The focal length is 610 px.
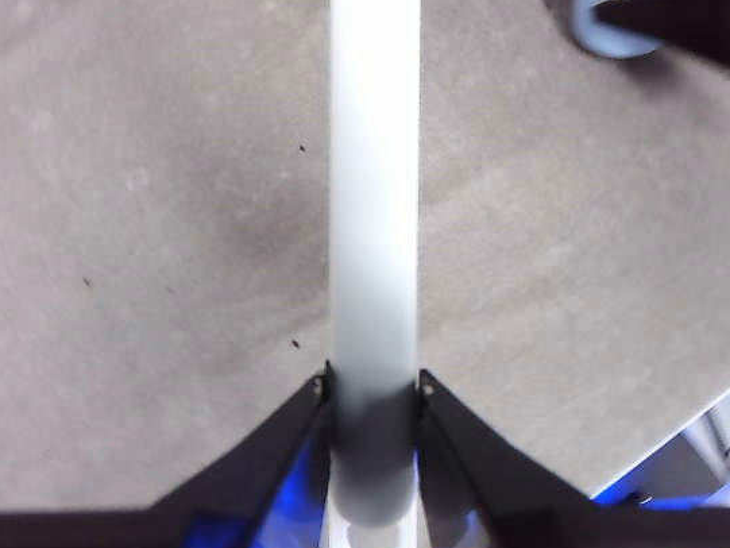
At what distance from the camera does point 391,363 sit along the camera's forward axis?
4.65 inches

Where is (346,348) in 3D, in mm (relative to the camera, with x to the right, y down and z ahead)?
(-4, 15, 119)

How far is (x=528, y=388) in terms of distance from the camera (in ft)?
1.092

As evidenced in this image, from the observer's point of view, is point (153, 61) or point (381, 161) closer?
point (381, 161)

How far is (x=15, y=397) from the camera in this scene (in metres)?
0.332

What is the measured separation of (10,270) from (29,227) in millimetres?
27

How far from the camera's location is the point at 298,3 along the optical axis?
407mm

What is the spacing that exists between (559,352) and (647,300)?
60mm

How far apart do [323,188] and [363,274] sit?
25.6cm

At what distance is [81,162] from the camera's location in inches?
14.70

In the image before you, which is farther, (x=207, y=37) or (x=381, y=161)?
(x=207, y=37)

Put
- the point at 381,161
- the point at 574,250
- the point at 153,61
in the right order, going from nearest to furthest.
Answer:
the point at 381,161
the point at 574,250
the point at 153,61

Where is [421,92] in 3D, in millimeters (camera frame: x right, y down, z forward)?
(36, -115, 387)

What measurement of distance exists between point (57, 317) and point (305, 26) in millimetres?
235

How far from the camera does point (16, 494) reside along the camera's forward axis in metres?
0.318

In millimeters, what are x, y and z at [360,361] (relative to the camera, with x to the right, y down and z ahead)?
(-1, 17, 118)

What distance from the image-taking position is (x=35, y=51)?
396mm

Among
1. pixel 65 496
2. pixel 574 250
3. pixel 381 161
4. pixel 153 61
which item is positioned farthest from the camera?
pixel 153 61

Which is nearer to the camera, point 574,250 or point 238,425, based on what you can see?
point 238,425

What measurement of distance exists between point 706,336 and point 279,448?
1.042 ft

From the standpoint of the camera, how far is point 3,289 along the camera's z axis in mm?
350

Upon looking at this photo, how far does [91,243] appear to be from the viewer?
1.174ft

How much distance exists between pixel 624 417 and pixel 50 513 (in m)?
0.322
